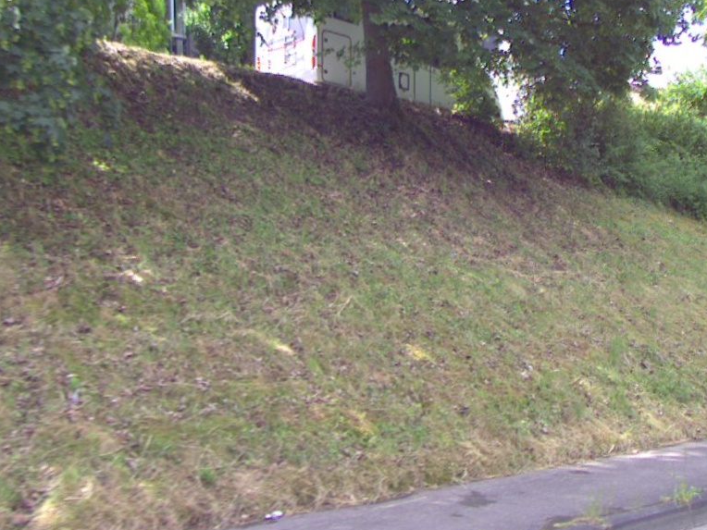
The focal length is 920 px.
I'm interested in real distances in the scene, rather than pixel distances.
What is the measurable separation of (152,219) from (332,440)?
3.97 meters

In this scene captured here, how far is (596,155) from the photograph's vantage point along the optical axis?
64.8 feet

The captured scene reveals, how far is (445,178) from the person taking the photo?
15133mm

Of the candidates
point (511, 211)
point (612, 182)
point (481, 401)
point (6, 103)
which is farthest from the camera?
point (612, 182)

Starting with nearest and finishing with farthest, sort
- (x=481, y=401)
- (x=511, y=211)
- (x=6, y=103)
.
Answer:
(x=6, y=103) → (x=481, y=401) → (x=511, y=211)

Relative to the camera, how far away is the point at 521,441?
25.6 feet

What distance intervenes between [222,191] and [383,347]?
367cm

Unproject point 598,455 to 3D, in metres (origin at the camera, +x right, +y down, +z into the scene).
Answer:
(2.17, 1.64, 8.17)

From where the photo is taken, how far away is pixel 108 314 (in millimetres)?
7462

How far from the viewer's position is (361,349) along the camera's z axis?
27.5ft

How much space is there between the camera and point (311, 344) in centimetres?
817

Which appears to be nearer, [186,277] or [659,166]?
[186,277]

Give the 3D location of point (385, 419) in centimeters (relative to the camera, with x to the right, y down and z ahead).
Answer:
(25, 119, 728)

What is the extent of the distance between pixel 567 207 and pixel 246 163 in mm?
6771

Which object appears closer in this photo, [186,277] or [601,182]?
[186,277]

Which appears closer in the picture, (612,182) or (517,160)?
(517,160)

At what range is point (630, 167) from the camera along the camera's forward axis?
20669 millimetres

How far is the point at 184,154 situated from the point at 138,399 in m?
6.07

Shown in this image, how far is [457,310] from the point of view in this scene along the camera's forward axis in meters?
10.3

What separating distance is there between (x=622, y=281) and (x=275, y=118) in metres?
5.88

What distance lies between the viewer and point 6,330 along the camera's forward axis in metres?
6.78

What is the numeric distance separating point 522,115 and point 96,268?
1345 cm

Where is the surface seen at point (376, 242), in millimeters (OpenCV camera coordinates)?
(271, -268, 11490)
